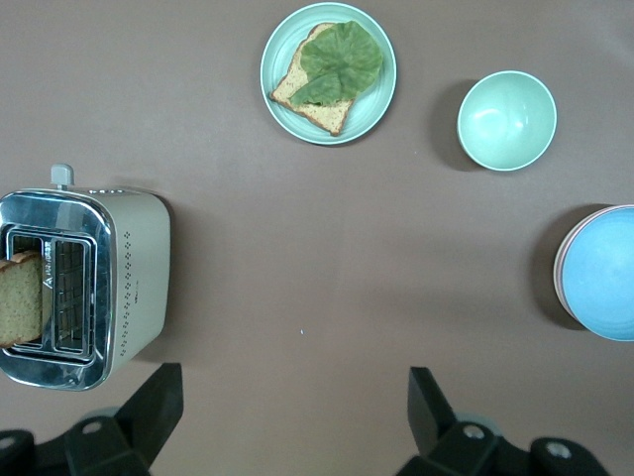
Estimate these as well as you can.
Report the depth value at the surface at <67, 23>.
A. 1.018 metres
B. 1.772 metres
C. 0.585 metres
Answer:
C
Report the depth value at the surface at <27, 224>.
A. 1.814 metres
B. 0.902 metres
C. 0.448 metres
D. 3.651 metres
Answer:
C
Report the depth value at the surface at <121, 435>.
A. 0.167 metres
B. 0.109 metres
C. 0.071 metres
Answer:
B
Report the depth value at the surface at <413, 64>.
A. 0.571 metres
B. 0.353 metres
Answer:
A
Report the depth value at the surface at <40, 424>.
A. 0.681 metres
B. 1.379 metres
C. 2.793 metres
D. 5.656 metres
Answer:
A
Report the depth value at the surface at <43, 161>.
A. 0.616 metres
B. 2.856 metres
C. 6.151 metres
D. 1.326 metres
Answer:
A
